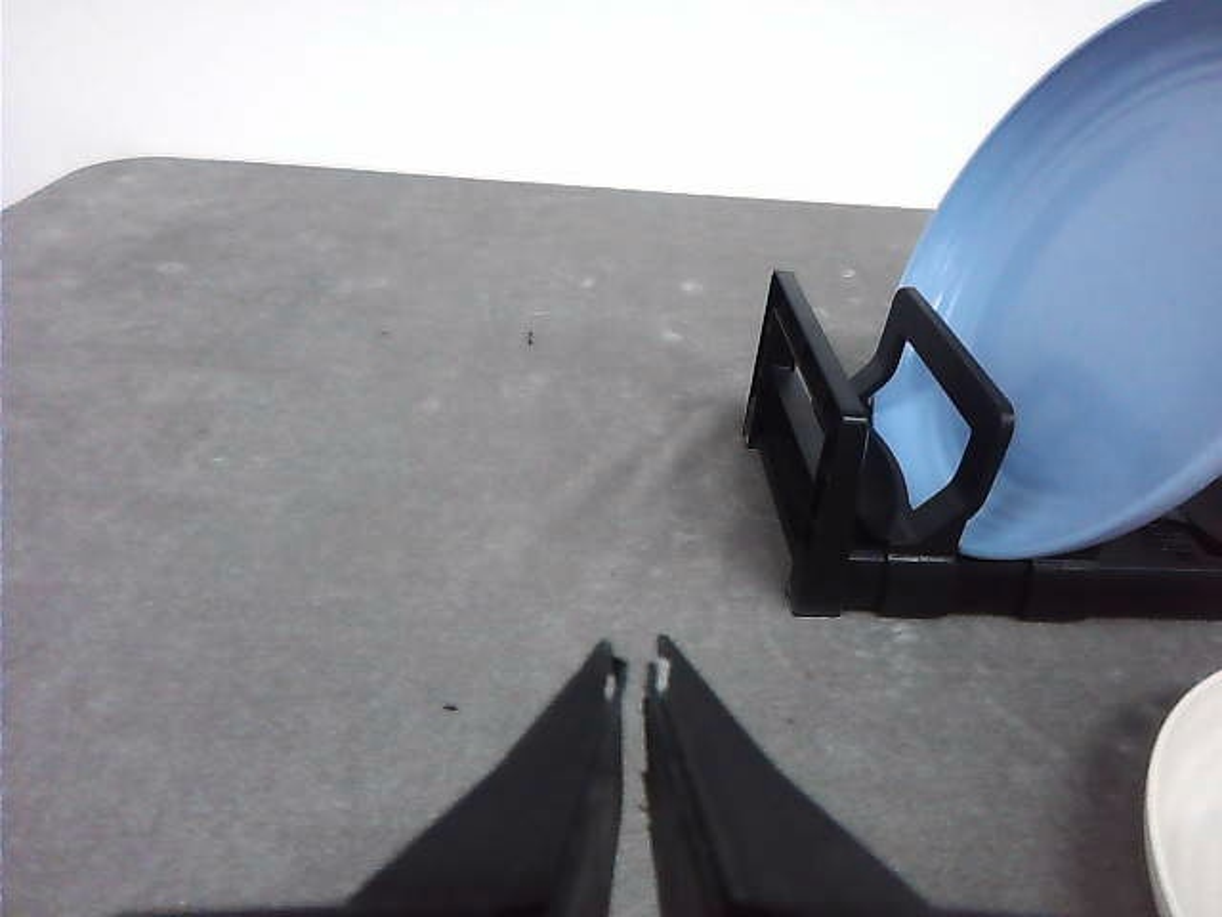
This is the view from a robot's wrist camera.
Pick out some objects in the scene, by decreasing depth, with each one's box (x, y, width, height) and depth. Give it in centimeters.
blue plate: [874, 0, 348, 558]; 32.7 cm
black dish rack: [745, 271, 477, 350]; 30.2 cm

